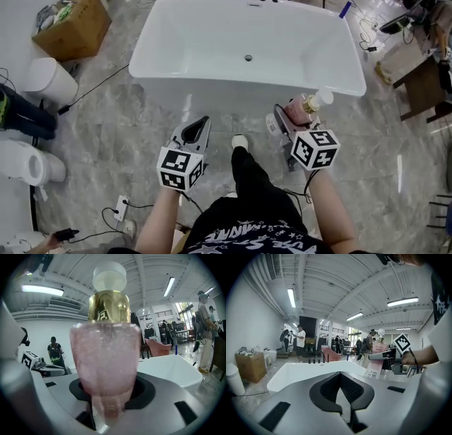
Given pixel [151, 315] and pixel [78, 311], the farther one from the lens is pixel [151, 315].
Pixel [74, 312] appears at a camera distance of 187cm.
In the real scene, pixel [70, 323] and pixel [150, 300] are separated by 462cm, point to point.
